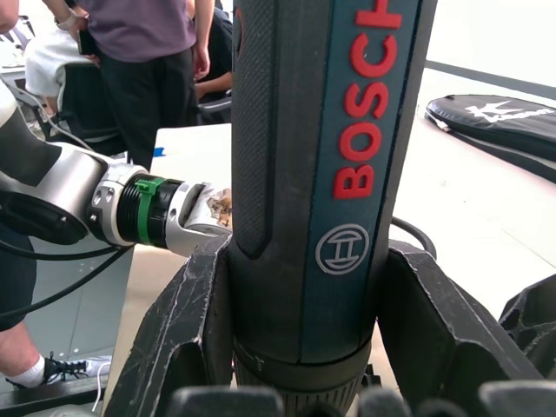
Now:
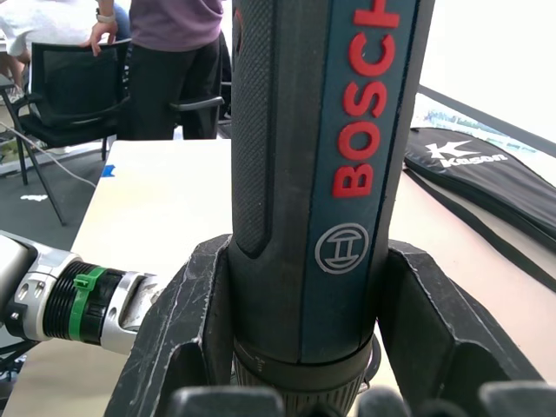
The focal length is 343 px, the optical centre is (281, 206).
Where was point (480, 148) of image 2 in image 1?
[522, 105]
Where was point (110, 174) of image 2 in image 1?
[161, 154]
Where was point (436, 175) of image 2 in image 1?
[483, 131]
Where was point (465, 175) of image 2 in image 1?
[515, 126]
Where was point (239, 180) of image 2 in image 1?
on the gripper
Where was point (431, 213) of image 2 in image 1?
[485, 164]
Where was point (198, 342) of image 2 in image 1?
on the gripper
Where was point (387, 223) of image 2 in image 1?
on the gripper
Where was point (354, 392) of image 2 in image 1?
on the gripper
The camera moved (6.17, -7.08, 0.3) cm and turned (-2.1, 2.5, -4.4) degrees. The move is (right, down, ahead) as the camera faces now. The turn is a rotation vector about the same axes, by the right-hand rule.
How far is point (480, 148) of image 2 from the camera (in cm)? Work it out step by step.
Match in image 1: (522, 105)
Lens distortion: small
With the camera's turn undone = (522, 105) rotated by (2.1, -2.5, 4.4) degrees = (510, 112)
Shift in y = 112 - 148 = -36 px
Pixels from centre = 112 - 206 = -94 px
Depth = (focal length * move down - pixels from centre * move ahead) / shift = (343 * (-7.08) - (-94) * 0.3) / (-36) = (-2428.44 - (-28.2)) / (-36) = -2400.24 / (-36) = 66.7 cm
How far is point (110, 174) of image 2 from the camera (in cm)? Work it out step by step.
Match in image 1: (161, 154)
Lens distortion: small
With the camera's turn undone = (161, 154) rotated by (2.1, -2.5, 4.4) degrees = (148, 130)
Shift in y = 130 - 174 = -44 px
Pixels from centre = 130 - 206 = -76 px
Depth = (focal length * move down - pixels from centre * move ahead) / shift = (343 * (-7.08) - (-76) * 0.3) / (-44) = (-2428.44 - (-22.8)) / (-44) = -2405.64 / (-44) = 54.7 cm
